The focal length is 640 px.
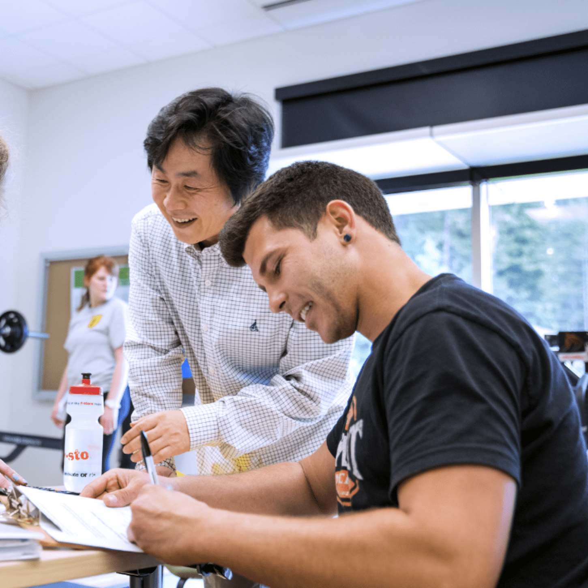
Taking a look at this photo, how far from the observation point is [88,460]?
1.33 meters

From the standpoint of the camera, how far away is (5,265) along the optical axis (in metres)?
4.68

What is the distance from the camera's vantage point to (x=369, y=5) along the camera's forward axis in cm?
352

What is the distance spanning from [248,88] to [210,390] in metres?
2.80

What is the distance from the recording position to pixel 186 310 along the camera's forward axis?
150cm

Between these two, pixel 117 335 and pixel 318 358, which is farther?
pixel 117 335

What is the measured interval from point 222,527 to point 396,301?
375 millimetres

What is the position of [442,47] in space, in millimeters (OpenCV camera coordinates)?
(780, -1298, 3365)

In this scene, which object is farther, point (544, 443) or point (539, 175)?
point (539, 175)

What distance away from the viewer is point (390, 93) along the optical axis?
11.4 feet

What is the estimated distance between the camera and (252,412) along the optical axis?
4.23ft

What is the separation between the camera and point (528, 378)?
676 millimetres

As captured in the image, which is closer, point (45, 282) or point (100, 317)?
point (100, 317)

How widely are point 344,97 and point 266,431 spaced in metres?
2.71

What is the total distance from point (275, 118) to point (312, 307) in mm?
3063

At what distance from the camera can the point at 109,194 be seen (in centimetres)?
439

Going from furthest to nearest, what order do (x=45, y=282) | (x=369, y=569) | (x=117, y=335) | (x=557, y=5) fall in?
(x=45, y=282) → (x=117, y=335) → (x=557, y=5) → (x=369, y=569)

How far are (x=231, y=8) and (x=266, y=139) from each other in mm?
2419

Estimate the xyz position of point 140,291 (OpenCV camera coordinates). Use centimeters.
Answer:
(-37, -1, 155)

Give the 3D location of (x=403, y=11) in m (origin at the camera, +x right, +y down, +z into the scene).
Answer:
(0.60, -1.54, 3.48)

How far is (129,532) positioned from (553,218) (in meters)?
3.15

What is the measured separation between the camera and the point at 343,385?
4.63ft

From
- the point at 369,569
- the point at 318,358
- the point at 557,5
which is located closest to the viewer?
the point at 369,569
